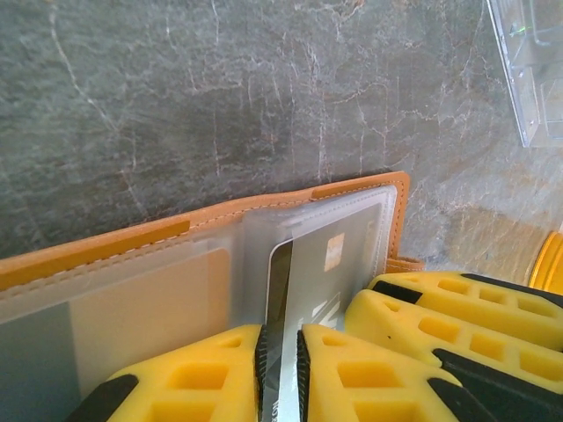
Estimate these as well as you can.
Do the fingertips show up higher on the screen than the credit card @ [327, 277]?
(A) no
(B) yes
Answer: (A) no
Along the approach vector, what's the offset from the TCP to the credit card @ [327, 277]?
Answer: 0.018 m
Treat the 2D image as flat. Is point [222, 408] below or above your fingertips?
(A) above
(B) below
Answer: (B) below
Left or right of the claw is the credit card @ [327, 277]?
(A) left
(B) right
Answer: (B) right
